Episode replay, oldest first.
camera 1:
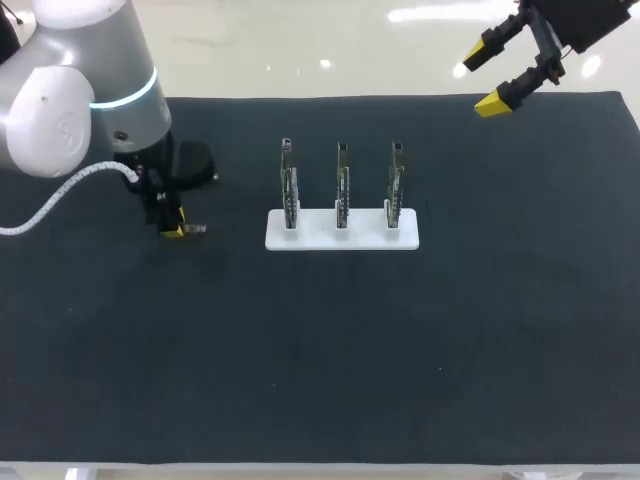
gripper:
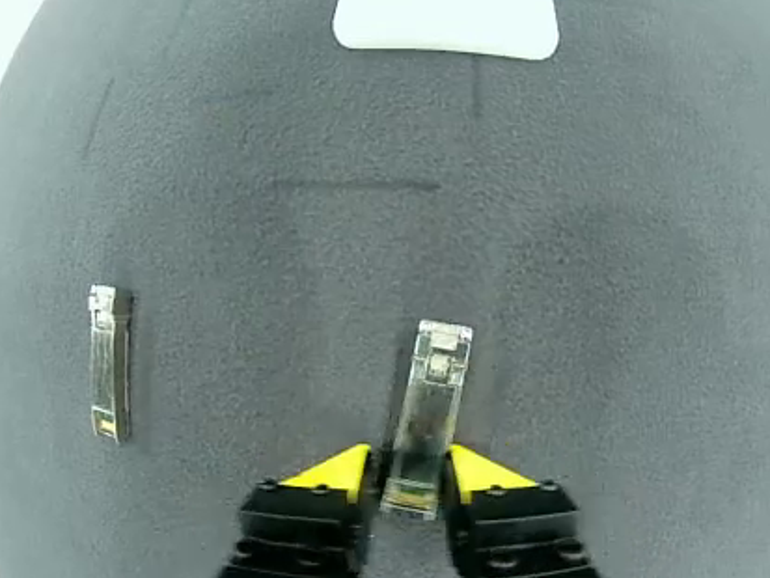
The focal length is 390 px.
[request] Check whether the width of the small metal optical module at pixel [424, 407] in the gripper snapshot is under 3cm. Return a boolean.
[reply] True
